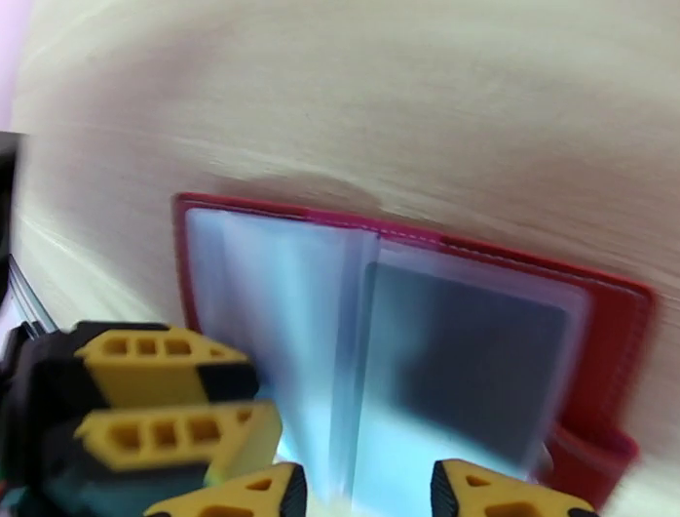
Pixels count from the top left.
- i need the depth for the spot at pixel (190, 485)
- 86 mm.
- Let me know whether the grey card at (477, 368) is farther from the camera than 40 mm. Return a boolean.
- True
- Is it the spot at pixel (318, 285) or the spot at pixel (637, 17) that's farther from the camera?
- The spot at pixel (318, 285).
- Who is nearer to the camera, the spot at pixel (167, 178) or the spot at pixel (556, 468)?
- The spot at pixel (556, 468).
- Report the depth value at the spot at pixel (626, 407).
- 82 mm.
